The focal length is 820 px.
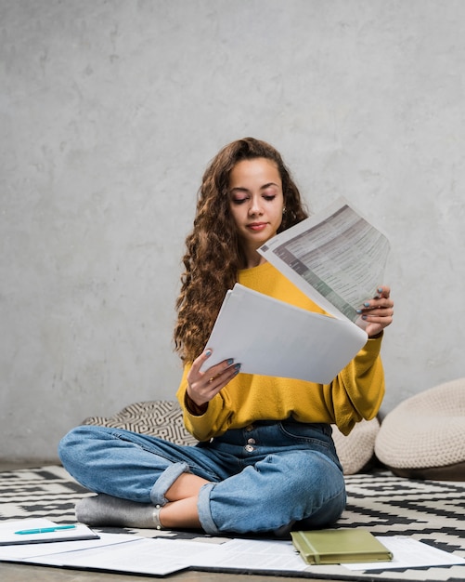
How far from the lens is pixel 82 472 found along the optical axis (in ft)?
4.91

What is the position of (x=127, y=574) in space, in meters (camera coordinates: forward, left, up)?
(1.08, 0.14, -0.37)

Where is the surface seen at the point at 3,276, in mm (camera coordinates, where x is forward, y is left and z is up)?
(3299, 923, 58)

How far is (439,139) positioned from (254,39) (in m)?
0.78

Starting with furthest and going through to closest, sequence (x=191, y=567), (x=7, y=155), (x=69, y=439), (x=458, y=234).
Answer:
1. (x=7, y=155)
2. (x=458, y=234)
3. (x=69, y=439)
4. (x=191, y=567)

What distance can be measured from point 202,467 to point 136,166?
6.07ft

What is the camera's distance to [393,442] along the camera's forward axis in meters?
2.50

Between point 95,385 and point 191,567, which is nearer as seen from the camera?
point 191,567

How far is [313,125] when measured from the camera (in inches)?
117

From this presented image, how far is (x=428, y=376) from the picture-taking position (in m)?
2.83

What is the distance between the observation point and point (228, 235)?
1602 mm

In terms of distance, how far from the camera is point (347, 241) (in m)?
1.27

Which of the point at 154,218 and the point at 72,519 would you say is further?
the point at 154,218

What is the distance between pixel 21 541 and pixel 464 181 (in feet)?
6.75

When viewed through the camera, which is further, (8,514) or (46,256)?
(46,256)

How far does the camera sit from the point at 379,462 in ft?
8.98

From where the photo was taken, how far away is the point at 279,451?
148cm

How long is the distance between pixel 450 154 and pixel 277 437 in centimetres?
166

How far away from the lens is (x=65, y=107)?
327 centimetres

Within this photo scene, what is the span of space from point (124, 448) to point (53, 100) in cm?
214

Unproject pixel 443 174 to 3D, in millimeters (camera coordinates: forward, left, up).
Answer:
(2830, -728, 403)

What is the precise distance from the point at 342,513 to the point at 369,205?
151 centimetres

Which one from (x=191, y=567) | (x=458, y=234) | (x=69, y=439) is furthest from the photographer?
(x=458, y=234)
